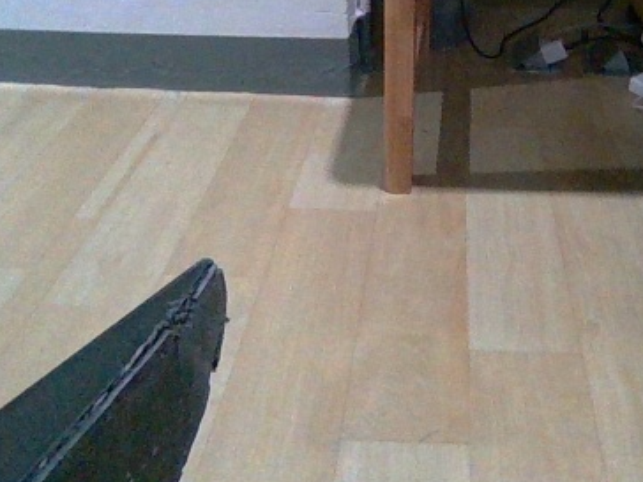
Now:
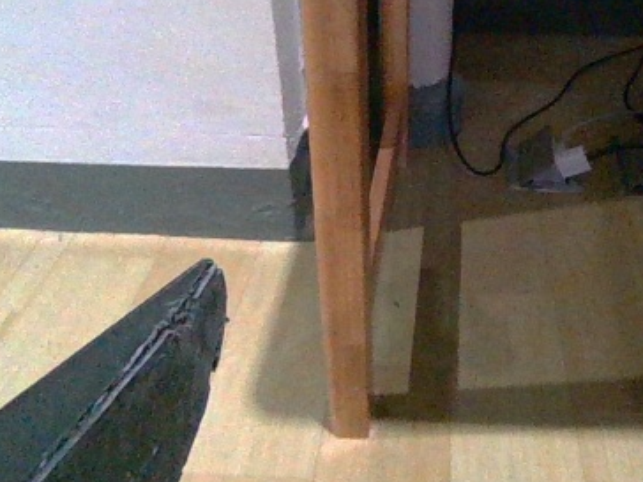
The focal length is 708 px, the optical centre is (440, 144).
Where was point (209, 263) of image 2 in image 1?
on the gripper
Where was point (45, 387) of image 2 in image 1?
on the gripper
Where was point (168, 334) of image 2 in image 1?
on the gripper
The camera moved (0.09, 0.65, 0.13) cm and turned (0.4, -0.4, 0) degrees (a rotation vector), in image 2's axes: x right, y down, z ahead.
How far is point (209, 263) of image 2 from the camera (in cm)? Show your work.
In image 1: it moves with the camera, so can't triangulate
Depth by eye ≈ 10.2 cm
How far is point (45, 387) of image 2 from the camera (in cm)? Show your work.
In image 1: it moves with the camera, so can't triangulate
Depth by eye ≈ 7.3 cm
